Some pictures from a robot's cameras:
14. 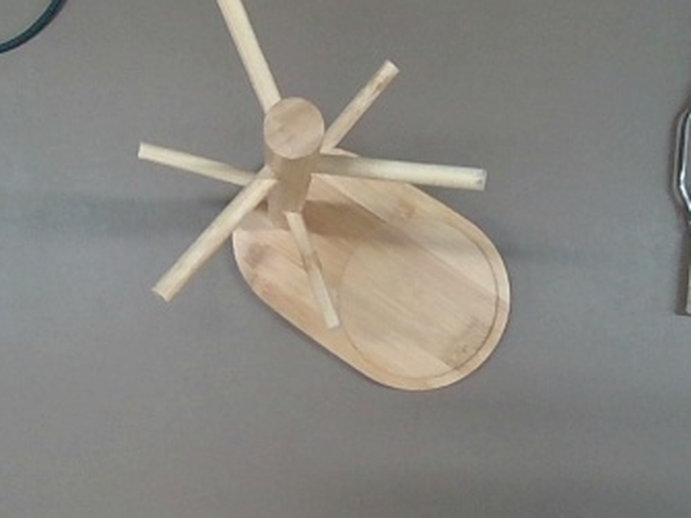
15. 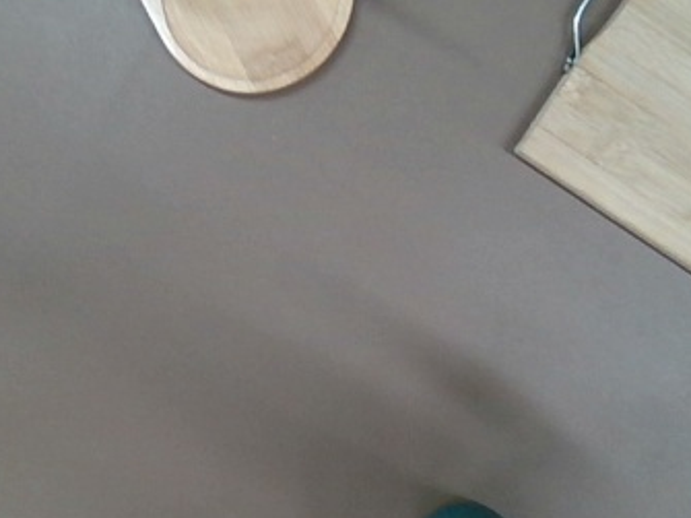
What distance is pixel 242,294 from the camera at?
0.56 m
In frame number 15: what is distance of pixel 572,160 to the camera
0.55 m
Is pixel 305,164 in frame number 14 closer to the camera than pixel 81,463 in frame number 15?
yes
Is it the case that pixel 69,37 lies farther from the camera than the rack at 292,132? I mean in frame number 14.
yes
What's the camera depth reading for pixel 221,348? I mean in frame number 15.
0.56 m
